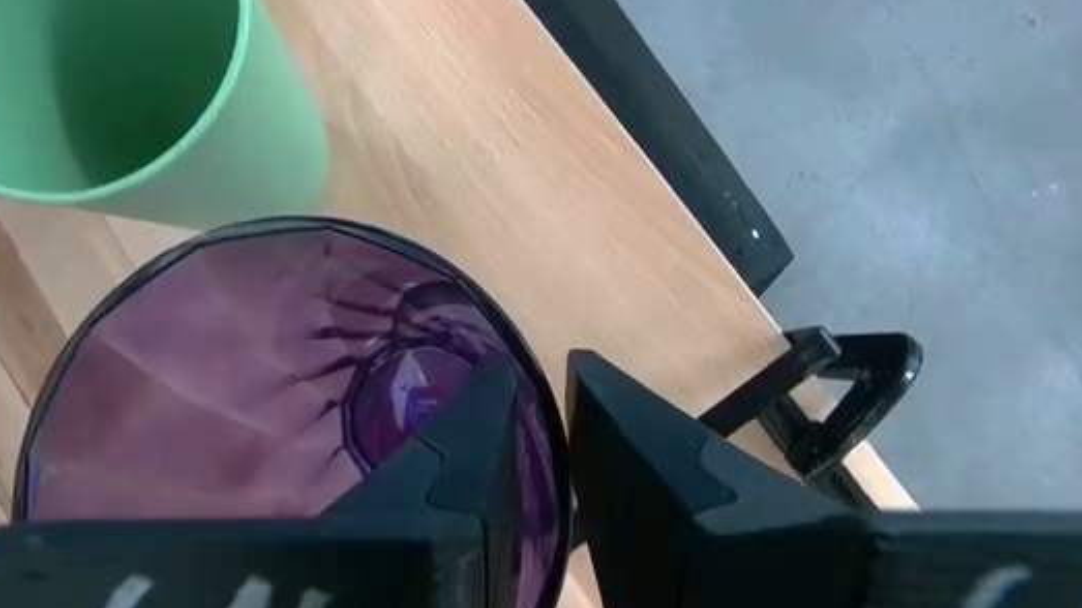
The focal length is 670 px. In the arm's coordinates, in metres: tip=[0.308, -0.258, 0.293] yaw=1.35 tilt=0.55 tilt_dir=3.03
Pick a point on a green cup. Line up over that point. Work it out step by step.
Green cup: at (87, 44)
Spot straight below the gripper: (537, 386)
Gap right in the image: about -0.140 m
Gap up in the image: about 0.103 m
Image right, in the arm's axes = (cos(yaw), sin(yaw)) = (cos(1.35), sin(1.35)) = (0.219, 0.976)
Image up, in the arm's axes = (-sin(yaw), cos(yaw)) = (-0.976, 0.219)
Move = gap right * image right + gap up * image up = -0.140 * (0.219, 0.976) + 0.103 * (-0.976, 0.219) = (-0.131, -0.114) m
New position = tip + move = (0.308, -0.258) + (-0.131, -0.114) = (0.177, -0.372) m
Distance to move = sqrt((-0.131)^2 + (-0.114)^2) = 0.174 m
Lined up to begin with (within 0.02 m)? 0.174 >= 0.02, so no
